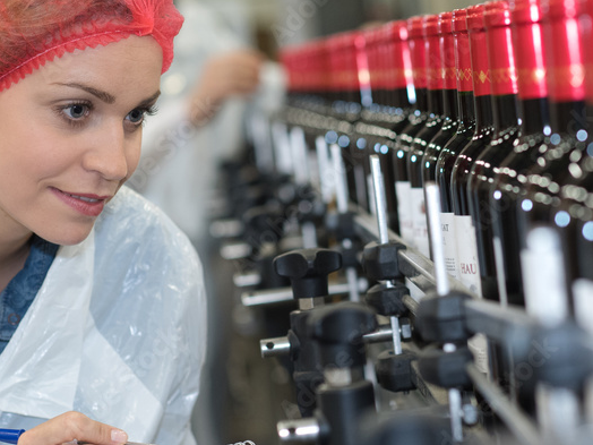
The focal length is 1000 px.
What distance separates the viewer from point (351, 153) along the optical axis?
149cm

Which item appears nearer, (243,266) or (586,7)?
(586,7)

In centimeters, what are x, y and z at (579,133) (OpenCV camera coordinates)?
(23, -7, 80)

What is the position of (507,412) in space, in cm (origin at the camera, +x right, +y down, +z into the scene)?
(15, 13, 69)

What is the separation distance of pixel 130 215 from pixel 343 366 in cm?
77

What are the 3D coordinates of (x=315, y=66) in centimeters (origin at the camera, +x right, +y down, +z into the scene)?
(4, -34, 214)

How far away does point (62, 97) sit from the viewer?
1.15m

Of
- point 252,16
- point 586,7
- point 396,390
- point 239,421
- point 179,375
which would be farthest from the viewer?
point 252,16

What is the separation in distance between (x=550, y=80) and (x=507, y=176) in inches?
3.5

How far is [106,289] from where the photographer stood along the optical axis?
4.64 ft

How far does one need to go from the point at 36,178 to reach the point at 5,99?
0.33 ft

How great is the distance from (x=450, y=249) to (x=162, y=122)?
1.56 metres

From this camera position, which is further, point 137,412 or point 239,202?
point 239,202

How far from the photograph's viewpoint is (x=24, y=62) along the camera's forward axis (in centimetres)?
117

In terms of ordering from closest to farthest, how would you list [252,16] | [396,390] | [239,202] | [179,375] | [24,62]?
[396,390] < [24,62] < [179,375] < [239,202] < [252,16]

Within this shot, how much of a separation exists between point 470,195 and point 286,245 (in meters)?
0.50

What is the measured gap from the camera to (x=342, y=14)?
4837 mm

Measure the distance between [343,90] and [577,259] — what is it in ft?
3.74

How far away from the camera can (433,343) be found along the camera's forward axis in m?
0.78

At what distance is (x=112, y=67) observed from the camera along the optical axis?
3.78 feet

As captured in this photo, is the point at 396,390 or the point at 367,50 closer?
the point at 396,390

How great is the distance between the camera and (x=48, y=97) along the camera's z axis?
1158mm

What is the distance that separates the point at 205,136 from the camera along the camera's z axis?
9.13 ft
